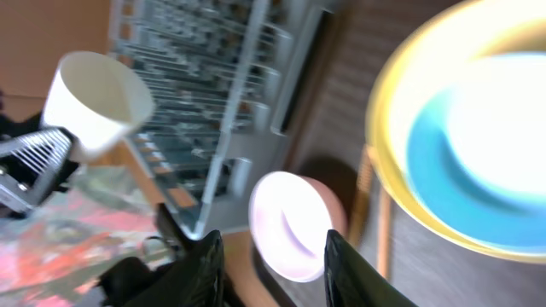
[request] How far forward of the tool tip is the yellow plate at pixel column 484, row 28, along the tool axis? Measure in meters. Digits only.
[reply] 0.155
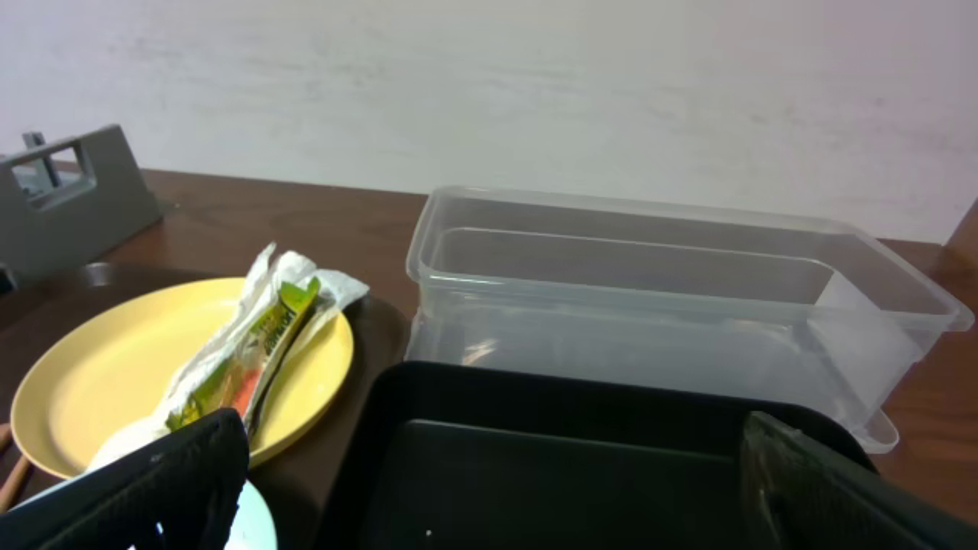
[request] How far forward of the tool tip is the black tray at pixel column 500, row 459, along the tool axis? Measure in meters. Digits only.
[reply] 0.145
